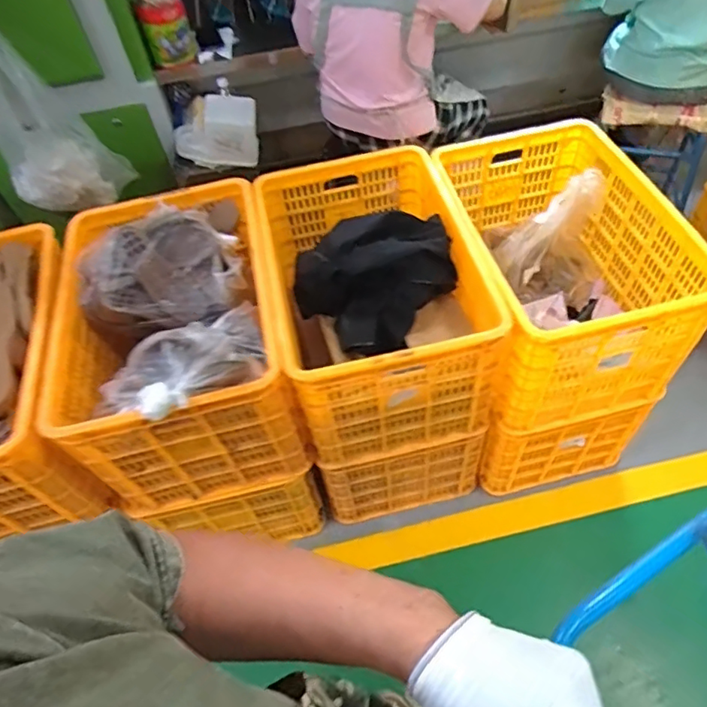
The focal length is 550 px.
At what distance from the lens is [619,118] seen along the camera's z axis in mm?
1775

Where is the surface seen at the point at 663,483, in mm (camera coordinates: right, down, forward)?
(827, 346, 1462)

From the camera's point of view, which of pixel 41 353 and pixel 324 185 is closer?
pixel 41 353

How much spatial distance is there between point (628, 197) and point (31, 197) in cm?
183.7

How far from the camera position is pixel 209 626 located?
1.212ft

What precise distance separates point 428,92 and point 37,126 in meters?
1.153

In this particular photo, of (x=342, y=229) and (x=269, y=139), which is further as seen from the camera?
(x=269, y=139)

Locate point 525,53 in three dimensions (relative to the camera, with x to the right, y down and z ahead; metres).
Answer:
(0.633, -1.102, 1.986)

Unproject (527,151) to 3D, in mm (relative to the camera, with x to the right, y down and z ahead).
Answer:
(449, -520, 1398)

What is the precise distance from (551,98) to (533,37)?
381mm

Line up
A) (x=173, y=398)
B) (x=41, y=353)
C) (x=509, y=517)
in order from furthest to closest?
1. (x=509, y=517)
2. (x=41, y=353)
3. (x=173, y=398)

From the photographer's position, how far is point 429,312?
3.829ft

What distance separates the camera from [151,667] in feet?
0.817

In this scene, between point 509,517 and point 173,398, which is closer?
point 173,398

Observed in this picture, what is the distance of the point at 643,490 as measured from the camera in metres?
1.472

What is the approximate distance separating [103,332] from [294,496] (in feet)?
1.930

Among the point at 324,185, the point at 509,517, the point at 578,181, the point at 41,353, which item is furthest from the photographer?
the point at 509,517

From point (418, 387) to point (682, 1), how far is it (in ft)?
4.865

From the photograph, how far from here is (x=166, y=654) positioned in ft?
0.846

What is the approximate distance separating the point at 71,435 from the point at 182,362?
0.738ft

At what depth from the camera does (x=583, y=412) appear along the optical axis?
1.256 metres

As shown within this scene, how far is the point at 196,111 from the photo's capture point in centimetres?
188.4

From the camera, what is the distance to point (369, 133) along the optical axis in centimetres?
158.1
